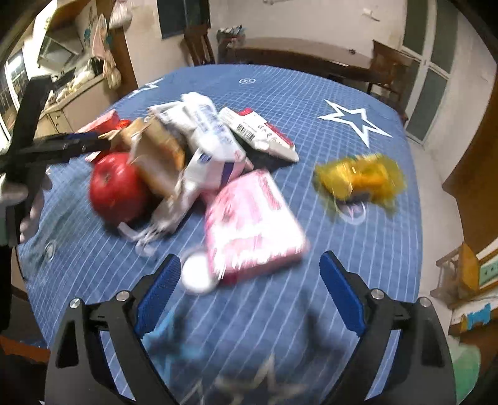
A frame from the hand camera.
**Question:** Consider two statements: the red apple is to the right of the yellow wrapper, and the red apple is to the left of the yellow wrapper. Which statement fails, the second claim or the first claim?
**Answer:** the first claim

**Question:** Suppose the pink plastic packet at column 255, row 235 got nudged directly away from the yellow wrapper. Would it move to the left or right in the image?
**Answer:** left

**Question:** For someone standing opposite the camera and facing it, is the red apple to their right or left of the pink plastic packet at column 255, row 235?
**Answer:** right

